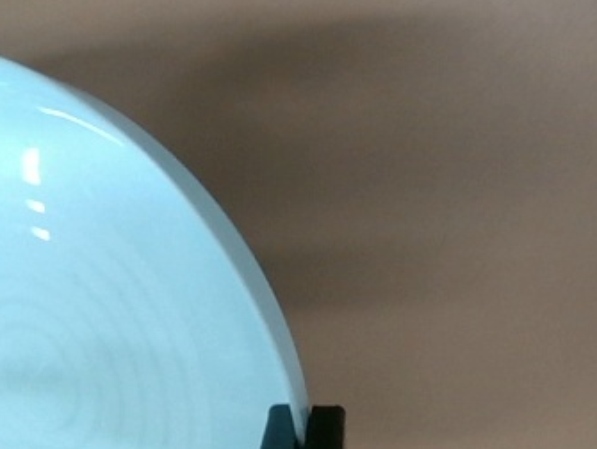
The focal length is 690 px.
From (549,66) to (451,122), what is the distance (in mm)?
42

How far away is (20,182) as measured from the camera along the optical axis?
0.184 meters

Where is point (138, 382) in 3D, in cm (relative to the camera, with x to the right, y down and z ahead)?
(-4.3, 4.3, 19.3)

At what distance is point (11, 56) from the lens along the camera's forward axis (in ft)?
0.909

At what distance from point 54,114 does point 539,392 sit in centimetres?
23.0

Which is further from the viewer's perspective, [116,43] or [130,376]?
[116,43]

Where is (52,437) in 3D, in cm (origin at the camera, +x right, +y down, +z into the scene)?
(-7.1, 6.2, 20.9)

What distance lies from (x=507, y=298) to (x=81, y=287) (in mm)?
174

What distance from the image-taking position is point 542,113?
25.9 cm

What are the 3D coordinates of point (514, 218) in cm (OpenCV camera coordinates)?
(8.7, -0.3, 27.4)

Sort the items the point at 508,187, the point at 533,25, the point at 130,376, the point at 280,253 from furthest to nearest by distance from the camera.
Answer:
the point at 280,253
the point at 508,187
the point at 533,25
the point at 130,376

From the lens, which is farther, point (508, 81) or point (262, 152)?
point (262, 152)

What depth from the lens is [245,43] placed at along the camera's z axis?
10.42 inches

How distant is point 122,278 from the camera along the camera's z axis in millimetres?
186

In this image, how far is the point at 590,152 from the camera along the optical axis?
0.262 metres

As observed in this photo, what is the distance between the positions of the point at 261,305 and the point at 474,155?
5.76 inches

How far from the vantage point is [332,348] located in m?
0.302

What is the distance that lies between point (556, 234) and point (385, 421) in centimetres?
11.3

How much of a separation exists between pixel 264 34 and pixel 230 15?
15mm

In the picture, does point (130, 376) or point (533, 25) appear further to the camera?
point (533, 25)

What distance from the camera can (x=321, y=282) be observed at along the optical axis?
29.3 centimetres

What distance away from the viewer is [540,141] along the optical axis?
26.3 centimetres

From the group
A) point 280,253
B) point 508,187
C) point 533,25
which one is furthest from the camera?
point 280,253
